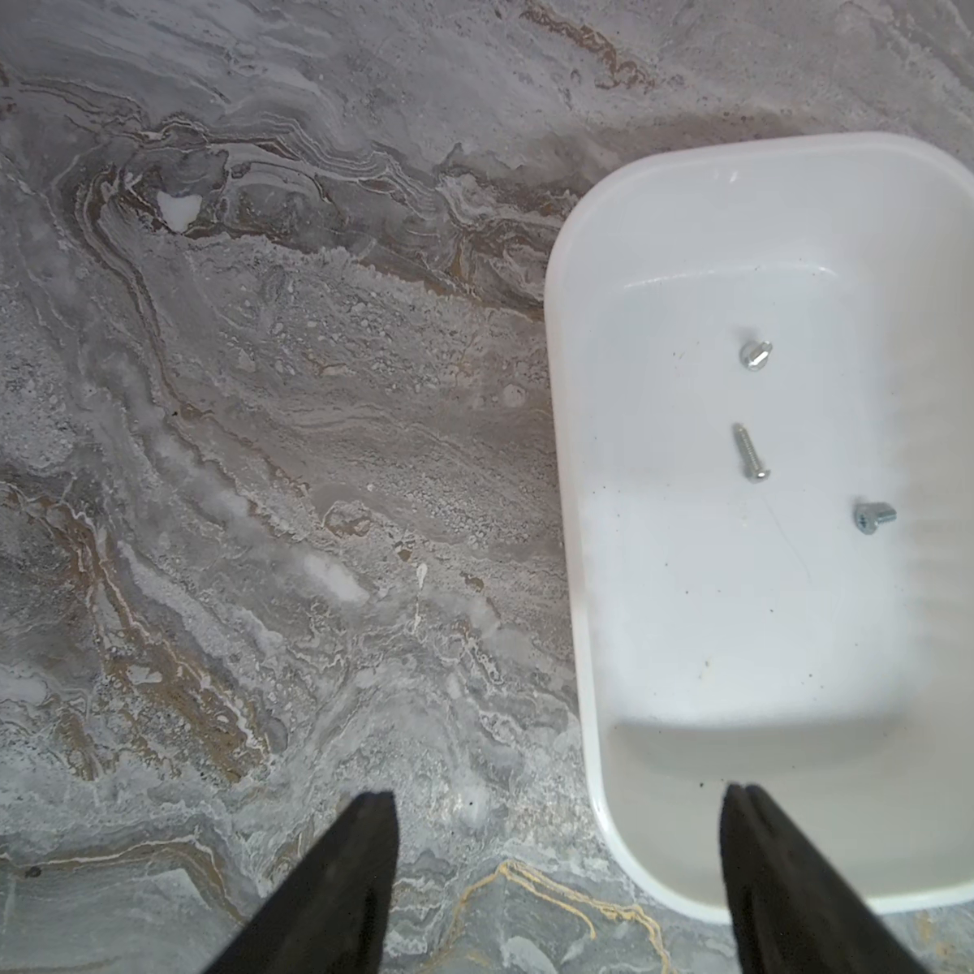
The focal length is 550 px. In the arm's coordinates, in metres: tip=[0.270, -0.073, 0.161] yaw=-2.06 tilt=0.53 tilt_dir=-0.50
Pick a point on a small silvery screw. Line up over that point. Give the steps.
Small silvery screw: pixel (753, 356)
Spot straight below the gripper: (559, 641)
Offset right in the picture ≈ 0.087 m
Offset up in the picture ≈ 0.117 m
Picture right, in the arm's axes = (cos(yaw), sin(yaw)) = (cos(-2.06), sin(-2.06)) = (-0.470, -0.883)
Picture up, in the arm's axes = (-sin(yaw), cos(yaw)) = (0.883, -0.470)
Move = offset right × picture right + offset up × picture up = 0.087 × (-0.470, -0.883) + 0.117 × (0.883, -0.470) = (0.062, -0.132) m
Goal = tip + move = (0.270, -0.073) + (0.062, -0.132) = (0.332, -0.205) m
Length of the move = √(0.062² + (-0.132)²) = 0.146 m
Lined up before the move (within 0.02 m)? 0.146 ≥ 0.02, so no
